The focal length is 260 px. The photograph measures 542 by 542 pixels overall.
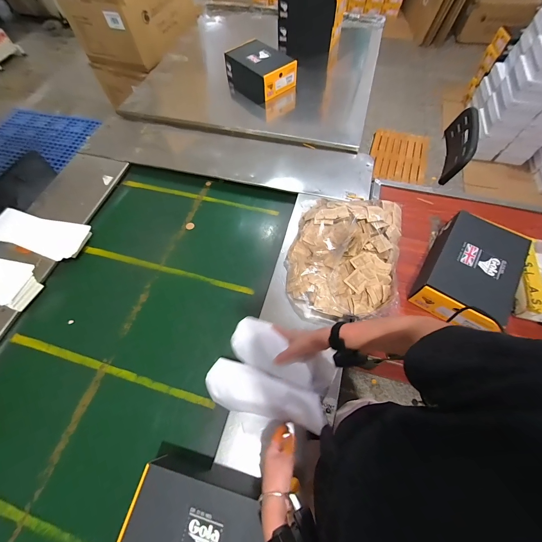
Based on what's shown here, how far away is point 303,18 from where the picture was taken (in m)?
1.381

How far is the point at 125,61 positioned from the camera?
5.223 ft

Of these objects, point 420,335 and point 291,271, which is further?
point 291,271

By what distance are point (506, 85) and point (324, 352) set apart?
7.141 ft

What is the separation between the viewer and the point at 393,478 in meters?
0.407

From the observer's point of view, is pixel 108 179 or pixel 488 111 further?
pixel 488 111

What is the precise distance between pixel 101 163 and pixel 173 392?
1.064 meters

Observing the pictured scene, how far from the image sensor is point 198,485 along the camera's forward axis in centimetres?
53.9

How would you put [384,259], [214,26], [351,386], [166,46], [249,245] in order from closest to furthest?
[384,259] < [249,245] < [351,386] < [166,46] < [214,26]

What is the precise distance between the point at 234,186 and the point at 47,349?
889 millimetres

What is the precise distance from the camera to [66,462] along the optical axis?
695mm

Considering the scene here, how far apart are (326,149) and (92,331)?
49.32 inches

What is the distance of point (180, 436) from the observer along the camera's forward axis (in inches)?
30.37

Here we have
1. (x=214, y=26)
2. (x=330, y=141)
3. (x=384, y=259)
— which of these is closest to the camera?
(x=384, y=259)

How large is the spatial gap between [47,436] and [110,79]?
209.5 centimetres

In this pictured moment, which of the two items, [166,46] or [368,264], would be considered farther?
[166,46]

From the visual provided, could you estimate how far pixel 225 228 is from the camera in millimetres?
1039

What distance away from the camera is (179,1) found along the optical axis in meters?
1.597

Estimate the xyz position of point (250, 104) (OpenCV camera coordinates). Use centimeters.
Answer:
(-11.2, -90.6, 141.1)

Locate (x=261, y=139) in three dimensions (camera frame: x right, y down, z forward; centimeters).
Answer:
(-4.5, -62.2, 121.8)

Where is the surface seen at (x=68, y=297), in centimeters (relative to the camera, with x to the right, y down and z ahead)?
(-75.5, 9.7, 96.3)

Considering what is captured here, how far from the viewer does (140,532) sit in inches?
20.21

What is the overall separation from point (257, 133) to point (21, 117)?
163.4cm
